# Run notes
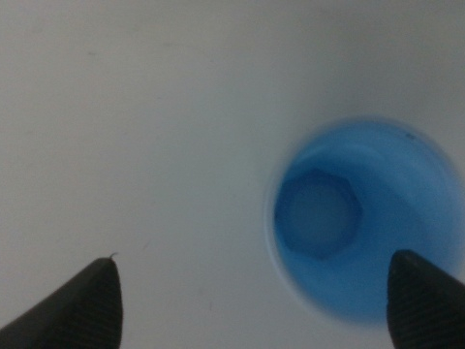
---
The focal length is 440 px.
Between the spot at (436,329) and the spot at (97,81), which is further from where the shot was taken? The spot at (97,81)
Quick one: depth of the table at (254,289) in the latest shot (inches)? 8.8 inches
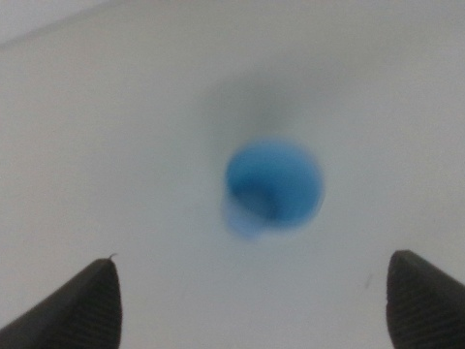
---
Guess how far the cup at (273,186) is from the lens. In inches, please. 15.0 inches
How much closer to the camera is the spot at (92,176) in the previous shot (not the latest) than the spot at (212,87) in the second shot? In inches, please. 7.1 inches
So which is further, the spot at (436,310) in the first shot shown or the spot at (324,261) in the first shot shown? The spot at (324,261) in the first shot shown
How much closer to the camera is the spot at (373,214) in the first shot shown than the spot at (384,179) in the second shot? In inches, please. 7.0 inches
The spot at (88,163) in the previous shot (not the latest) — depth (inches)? 8.9 inches
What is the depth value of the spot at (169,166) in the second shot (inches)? 15.0 inches
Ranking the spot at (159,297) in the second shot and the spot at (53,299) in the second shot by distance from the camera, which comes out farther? The spot at (159,297) in the second shot
